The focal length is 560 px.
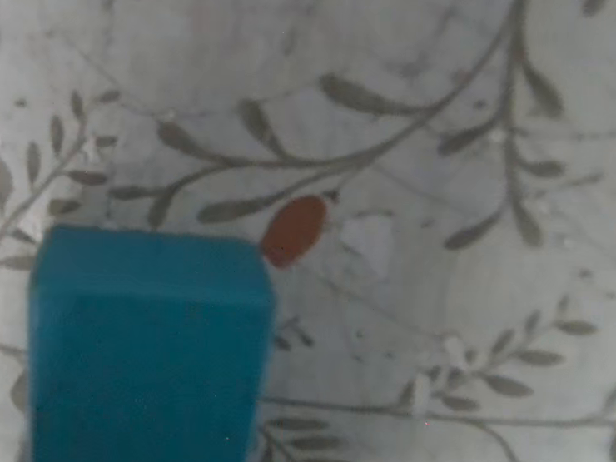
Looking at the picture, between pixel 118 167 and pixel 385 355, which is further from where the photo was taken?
pixel 385 355

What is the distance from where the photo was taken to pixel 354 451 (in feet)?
0.326

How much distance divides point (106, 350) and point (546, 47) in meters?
0.064

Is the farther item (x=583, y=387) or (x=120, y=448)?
(x=583, y=387)

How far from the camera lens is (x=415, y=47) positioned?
0.248ft

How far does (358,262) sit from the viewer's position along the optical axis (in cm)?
8.6

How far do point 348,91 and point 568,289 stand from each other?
4.3 centimetres

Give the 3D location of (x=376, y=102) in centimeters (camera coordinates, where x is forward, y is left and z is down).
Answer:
(7.7, -0.8, -1.5)

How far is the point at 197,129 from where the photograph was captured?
72 millimetres

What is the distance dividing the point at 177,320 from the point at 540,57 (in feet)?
0.177

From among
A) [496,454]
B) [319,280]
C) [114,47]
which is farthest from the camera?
[496,454]

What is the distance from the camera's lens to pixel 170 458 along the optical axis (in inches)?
2.80

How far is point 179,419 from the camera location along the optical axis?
6.9cm

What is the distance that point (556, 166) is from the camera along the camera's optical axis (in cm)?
8.7

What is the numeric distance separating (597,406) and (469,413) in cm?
1.9

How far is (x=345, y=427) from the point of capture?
97 mm

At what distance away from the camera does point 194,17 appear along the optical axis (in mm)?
66

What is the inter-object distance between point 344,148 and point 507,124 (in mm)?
21

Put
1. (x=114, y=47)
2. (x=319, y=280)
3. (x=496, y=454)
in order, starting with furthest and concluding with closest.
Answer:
1. (x=496, y=454)
2. (x=319, y=280)
3. (x=114, y=47)

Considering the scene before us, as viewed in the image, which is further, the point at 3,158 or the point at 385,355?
the point at 385,355

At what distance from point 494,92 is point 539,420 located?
2.03 inches

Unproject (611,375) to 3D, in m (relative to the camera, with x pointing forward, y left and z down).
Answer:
(0.104, -0.042, 0.020)

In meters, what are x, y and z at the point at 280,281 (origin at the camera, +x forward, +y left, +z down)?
(0.084, 0.005, 0.007)
